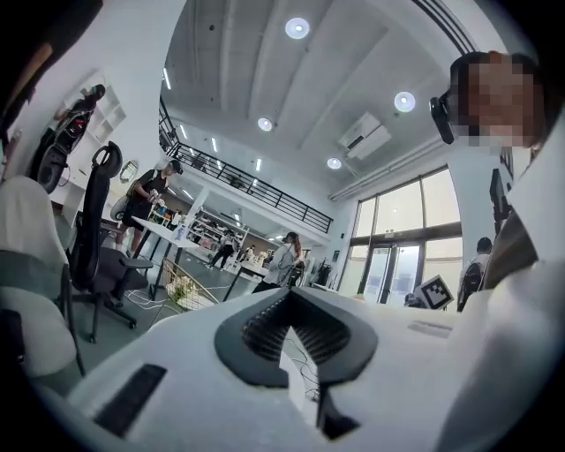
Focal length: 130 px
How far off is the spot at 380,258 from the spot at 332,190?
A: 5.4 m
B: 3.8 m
B: 3.8 m
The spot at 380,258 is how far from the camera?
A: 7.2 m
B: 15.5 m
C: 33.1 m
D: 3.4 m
D: 3.4 m
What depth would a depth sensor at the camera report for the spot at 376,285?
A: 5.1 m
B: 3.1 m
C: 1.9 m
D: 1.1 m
B: 3.1 m
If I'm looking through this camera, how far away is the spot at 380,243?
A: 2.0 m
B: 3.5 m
B: 3.5 m
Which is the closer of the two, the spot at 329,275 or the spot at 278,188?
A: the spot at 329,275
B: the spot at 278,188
A: the spot at 329,275
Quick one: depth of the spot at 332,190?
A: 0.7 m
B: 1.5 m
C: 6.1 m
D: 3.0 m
C: 6.1 m
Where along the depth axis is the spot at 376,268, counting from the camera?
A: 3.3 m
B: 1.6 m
A: 3.3 m
